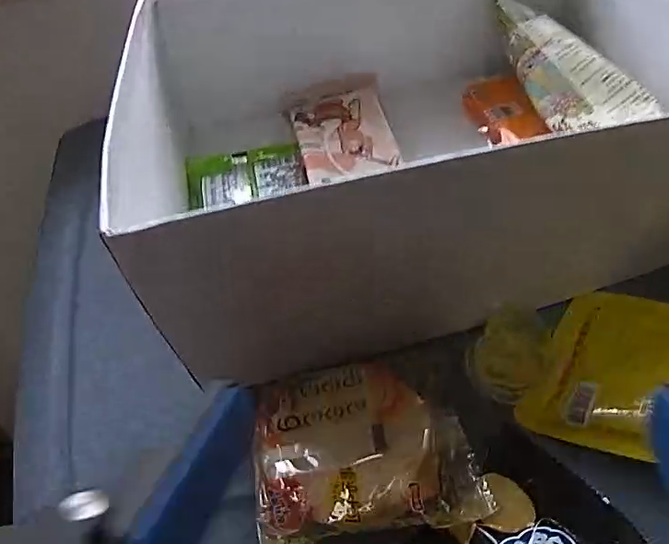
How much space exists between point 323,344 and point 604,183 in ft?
0.46

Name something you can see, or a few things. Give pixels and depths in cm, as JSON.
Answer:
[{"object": "open white cardboard box", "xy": [427, 202], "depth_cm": 19.4}]

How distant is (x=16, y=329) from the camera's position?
1.959 ft

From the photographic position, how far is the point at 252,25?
331 mm

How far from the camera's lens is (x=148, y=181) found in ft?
0.83

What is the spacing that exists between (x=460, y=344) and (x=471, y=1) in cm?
22.9

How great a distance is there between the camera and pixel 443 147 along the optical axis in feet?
1.13

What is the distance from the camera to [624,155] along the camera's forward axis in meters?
0.20

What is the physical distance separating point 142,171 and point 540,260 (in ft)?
0.60

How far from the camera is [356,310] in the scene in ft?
0.78

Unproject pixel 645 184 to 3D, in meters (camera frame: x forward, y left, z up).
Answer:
(0.213, -0.132, 0.037)

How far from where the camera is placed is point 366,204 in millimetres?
188

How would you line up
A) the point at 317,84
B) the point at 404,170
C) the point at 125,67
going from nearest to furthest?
the point at 404,170, the point at 125,67, the point at 317,84

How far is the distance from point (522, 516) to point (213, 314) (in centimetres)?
14.6

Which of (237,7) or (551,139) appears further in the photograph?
(237,7)

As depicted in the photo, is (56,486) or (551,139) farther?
(56,486)

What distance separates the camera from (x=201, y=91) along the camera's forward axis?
1.184ft

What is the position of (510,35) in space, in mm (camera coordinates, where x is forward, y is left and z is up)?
(326, -108, 151)
